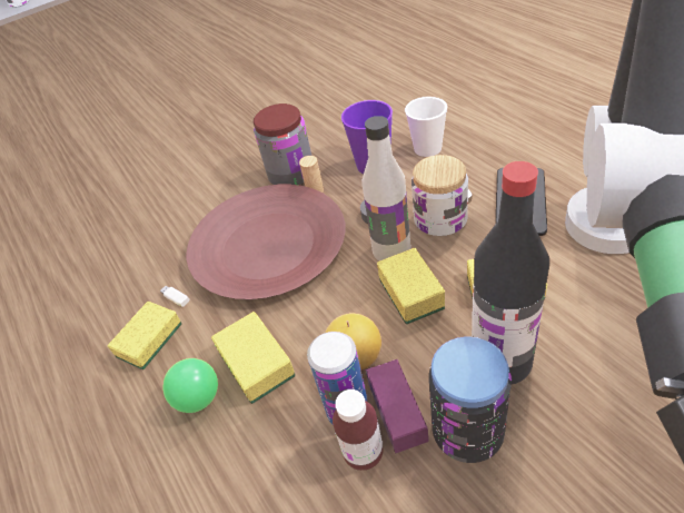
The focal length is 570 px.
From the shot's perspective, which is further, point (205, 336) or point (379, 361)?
point (205, 336)

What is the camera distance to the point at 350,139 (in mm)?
968

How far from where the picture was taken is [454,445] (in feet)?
2.01

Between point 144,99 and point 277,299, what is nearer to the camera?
point 277,299

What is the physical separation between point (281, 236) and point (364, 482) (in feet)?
1.41

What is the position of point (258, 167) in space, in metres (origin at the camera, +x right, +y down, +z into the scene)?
(-0.159, -0.170, 1.083)

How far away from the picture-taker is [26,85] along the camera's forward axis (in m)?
1.49

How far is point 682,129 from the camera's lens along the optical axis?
0.46m

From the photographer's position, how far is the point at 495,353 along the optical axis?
22.52 inches

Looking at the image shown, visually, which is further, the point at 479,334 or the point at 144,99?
the point at 144,99

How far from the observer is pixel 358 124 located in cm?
101.0

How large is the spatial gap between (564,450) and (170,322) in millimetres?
540

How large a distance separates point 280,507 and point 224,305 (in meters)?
0.32

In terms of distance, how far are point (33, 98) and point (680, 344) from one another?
4.980 ft

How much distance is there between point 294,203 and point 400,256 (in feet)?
0.82

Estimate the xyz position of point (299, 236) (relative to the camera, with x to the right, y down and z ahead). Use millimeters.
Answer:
(-69, -33, 928)

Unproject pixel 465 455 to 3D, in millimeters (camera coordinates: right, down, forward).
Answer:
(135, 217, 620)

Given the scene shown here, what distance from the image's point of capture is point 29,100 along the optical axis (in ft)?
4.66

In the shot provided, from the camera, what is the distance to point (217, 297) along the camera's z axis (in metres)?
0.87

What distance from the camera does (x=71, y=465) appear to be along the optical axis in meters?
0.71

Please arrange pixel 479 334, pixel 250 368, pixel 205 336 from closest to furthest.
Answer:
pixel 479 334 → pixel 250 368 → pixel 205 336

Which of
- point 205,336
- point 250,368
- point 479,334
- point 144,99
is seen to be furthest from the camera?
point 144,99

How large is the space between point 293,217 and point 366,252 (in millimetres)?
155
